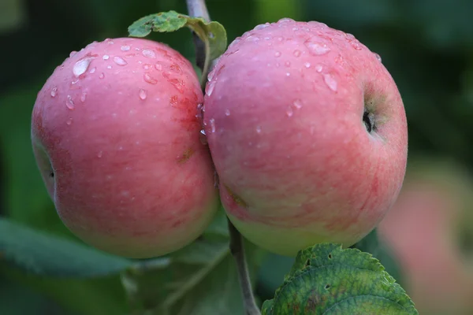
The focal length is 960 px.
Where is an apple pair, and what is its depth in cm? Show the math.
Pixel: (255, 132)
Opposite edges: (35, 148), (404, 132)
Apparent size = sqrt((404 - 35)^2 + (148 - 132)^2) = 369 px
Actual size: about 12.3 cm
Depth = focal length * actual size / apparent size = 960 * 12.3 / 369 = 32.0 cm
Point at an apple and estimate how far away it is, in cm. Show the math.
Pixel: (305, 136)
Opposite edges: (281, 20), (326, 240)
Apparent size = sqrt((326 - 281)^2 + (240 - 20)^2) = 225 px
Actual size: about 7.4 cm
Depth = focal length * actual size / apparent size = 960 * 7.4 / 225 = 31.6 cm
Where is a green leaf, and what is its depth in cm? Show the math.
Pixel: (338, 285)
Opposite edges: (283, 283), (404, 291)
Apparent size = sqrt((404 - 283)^2 + (291 - 283)^2) = 121 px
Actual size: about 4.1 cm
Depth = focal length * actual size / apparent size = 960 * 4.1 / 121 = 32.5 cm
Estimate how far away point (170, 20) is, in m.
0.345
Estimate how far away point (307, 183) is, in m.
0.309
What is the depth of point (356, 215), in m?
0.321
